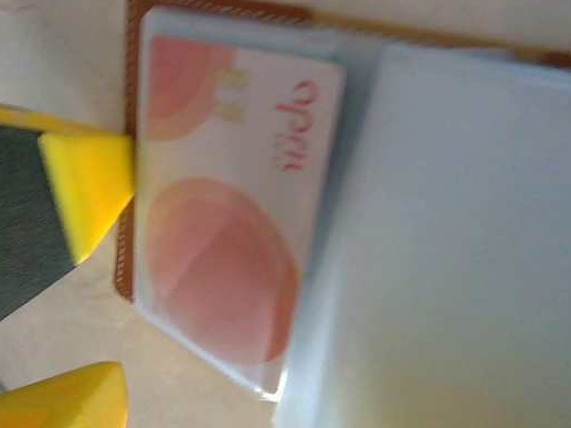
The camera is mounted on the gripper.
Operator: Still short of the red card at (230, 218) after the jaws advance 1 cm straight ahead?
Robot: Yes.
Operator: What planar nudge makes the fingers point straight at the red card at (230, 218)?
Robot: Left 0.3 cm, up 2.5 cm.
